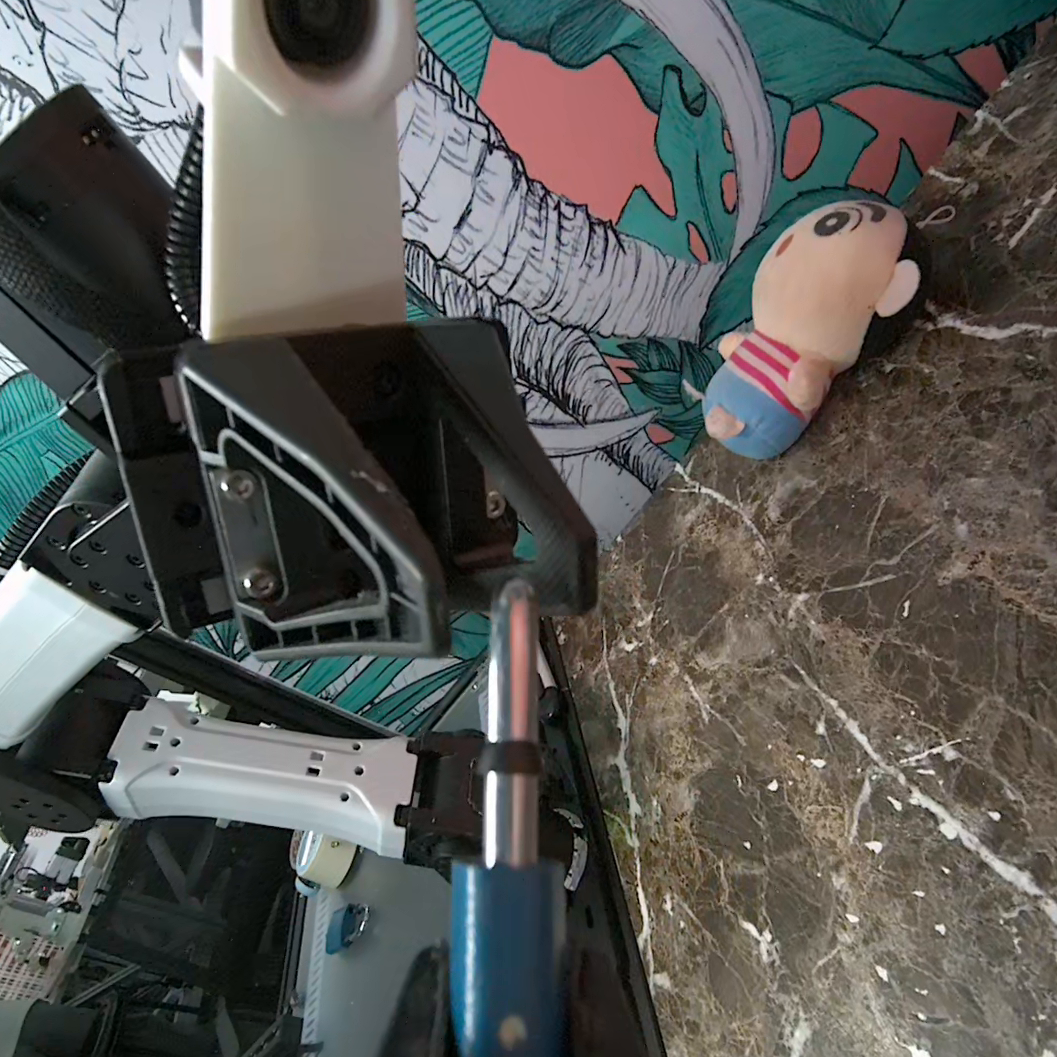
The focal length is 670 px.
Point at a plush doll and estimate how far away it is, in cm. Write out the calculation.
Pixel: (838, 279)
Opposite edges: (756, 275), (849, 367)
Apparent span = √((849 − 756)² + (367 − 275)²) = 131 px
True span ≈ 9.0 cm
Depth = focal length × true span ÷ apparent span = 670 × 9.0 ÷ 131 = 46.0 cm
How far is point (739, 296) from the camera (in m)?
0.616
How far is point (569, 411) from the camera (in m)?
0.657
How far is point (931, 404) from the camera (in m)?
0.430
